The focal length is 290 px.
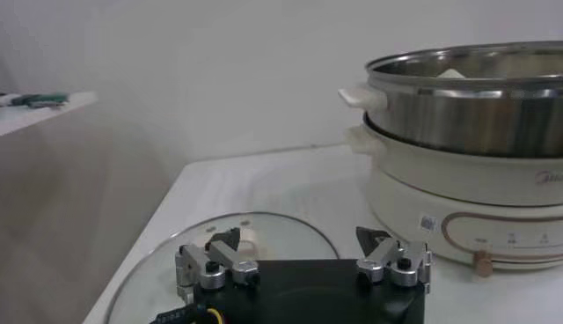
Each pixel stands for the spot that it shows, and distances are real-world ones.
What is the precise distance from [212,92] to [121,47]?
21.2cm

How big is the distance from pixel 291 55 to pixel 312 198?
0.326 m

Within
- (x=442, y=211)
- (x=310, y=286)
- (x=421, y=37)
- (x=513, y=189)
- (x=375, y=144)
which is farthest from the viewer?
(x=421, y=37)

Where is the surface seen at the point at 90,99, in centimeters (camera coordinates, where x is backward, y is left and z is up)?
(-53.0, 35.3, 12.4)

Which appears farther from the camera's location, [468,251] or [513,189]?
[468,251]

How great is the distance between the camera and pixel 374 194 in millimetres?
420

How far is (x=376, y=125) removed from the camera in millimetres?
371

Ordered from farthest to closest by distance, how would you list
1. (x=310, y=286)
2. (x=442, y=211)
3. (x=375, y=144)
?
(x=375, y=144) > (x=442, y=211) > (x=310, y=286)

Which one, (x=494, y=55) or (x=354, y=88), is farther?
(x=494, y=55)

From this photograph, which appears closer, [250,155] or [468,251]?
[468,251]

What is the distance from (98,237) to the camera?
823 mm

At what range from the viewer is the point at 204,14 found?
60.1cm

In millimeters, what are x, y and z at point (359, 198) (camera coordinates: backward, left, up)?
(-499, -134, -54)

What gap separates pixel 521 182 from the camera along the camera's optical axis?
270 millimetres

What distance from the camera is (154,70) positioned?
0.646 meters

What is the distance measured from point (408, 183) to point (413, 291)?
8.32 inches

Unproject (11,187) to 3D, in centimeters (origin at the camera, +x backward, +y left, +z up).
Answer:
(-74.8, 70.1, -5.5)

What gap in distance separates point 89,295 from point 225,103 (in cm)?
76.7

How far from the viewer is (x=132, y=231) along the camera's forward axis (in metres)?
0.819

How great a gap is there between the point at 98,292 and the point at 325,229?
85.6cm

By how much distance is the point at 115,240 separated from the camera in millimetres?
830

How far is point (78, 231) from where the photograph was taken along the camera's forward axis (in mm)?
810

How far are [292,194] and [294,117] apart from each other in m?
0.232
